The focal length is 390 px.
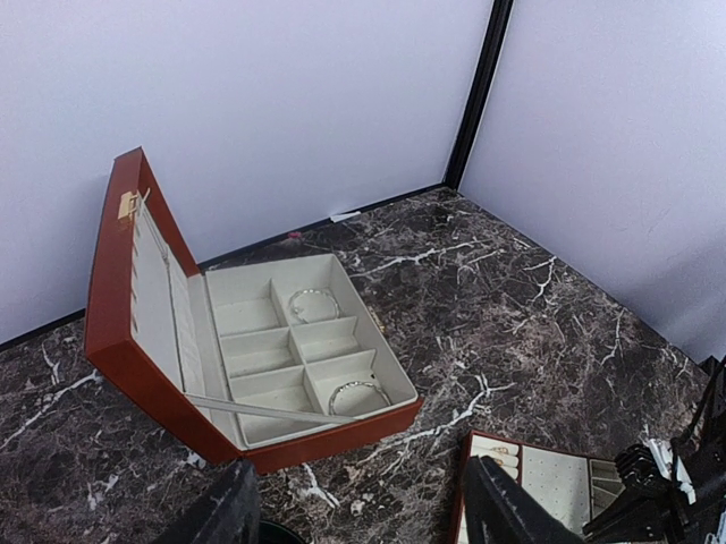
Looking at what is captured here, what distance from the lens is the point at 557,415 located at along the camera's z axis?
0.419 m

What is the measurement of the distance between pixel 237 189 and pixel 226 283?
151mm

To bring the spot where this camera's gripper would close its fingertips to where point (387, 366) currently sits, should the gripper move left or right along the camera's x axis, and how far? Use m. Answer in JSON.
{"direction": "right", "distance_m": 0.033}

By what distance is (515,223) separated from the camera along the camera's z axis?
842 millimetres

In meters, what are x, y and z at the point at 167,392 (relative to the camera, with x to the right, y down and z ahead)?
(-0.105, 0.067, 0.196)

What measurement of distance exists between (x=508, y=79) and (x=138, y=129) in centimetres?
71.9

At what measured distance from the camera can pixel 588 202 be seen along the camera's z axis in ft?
2.258

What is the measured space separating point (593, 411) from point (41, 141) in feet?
2.409

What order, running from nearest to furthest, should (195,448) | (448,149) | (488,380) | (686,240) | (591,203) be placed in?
1. (195,448)
2. (488,380)
3. (686,240)
4. (591,203)
5. (448,149)

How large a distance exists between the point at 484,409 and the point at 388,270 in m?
0.257

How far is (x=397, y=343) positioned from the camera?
1.575ft

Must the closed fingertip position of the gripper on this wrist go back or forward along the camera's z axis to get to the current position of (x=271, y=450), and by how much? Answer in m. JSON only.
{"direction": "forward", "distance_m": 0.205}

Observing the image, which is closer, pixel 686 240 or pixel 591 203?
pixel 686 240

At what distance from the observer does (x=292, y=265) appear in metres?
0.484

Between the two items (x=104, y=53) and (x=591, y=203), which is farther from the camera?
(x=591, y=203)

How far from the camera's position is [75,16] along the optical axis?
0.253 m

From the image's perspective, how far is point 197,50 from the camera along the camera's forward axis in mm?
370

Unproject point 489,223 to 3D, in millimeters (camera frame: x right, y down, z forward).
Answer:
(277, -102, 757)

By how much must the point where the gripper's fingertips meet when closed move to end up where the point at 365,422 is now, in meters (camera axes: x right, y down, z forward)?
(0.009, 0.077, 0.236)

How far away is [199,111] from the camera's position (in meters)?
0.419

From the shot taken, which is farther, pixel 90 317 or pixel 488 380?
pixel 488 380

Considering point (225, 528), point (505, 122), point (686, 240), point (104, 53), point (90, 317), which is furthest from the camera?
point (505, 122)

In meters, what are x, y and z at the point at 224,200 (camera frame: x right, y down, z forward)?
(-0.183, -0.104, 0.524)

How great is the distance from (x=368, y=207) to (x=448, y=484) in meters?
0.528

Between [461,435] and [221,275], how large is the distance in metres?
0.331

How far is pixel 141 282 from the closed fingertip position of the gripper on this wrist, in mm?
235

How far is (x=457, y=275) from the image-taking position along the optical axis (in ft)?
1.984
